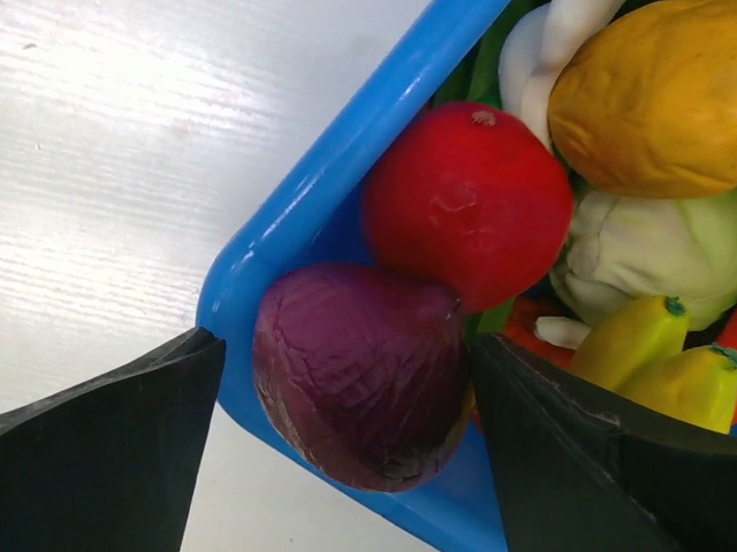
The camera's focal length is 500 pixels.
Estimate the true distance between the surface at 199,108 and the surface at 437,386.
198 mm

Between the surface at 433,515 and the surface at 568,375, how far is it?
108 mm

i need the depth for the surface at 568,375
102 mm

